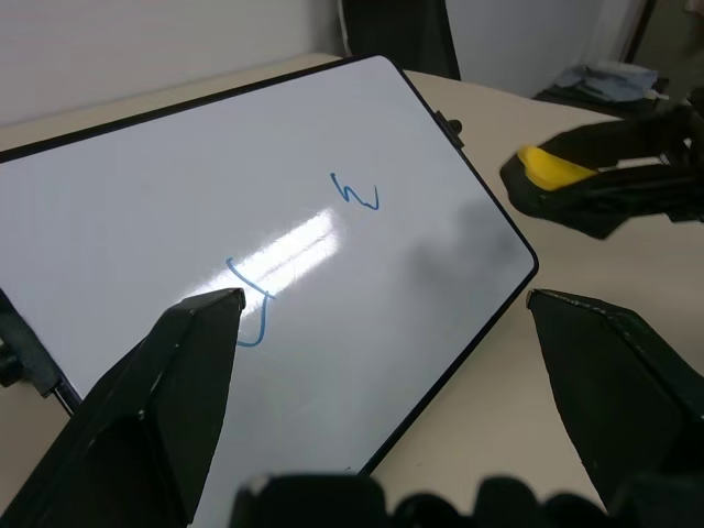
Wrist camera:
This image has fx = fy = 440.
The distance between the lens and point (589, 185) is 192 millimetres.
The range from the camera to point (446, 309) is 261 millimetres.
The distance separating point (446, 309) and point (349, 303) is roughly 66 millimetres.
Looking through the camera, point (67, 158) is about 188 millimetres away.
